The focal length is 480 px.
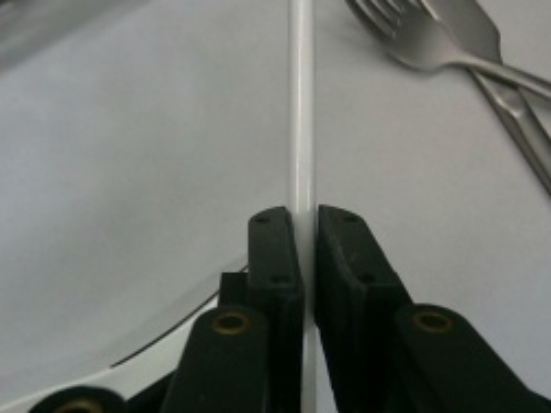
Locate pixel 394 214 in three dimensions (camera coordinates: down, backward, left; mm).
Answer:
(3, -181, -45)

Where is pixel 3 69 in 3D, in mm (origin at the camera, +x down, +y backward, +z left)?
(-51, -173, 101)

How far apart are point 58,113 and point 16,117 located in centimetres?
1.5

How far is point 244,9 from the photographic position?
0.188m

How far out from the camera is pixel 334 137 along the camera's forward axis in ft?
0.602

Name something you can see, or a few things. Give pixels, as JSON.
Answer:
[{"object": "white chopstick", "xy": [301, 82]}]

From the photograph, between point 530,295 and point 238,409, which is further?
point 530,295

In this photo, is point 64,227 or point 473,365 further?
point 64,227

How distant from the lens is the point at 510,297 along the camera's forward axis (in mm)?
181

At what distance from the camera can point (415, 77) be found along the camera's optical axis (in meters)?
0.191

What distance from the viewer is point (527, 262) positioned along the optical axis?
18.4 cm

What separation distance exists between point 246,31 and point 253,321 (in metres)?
0.146

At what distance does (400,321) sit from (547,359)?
0.465 ft

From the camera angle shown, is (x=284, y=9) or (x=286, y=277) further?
(x=284, y=9)

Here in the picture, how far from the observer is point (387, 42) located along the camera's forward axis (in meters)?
0.186

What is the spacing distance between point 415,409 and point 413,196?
0.419ft

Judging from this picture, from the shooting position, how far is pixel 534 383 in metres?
0.177

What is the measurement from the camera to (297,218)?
0.095 m
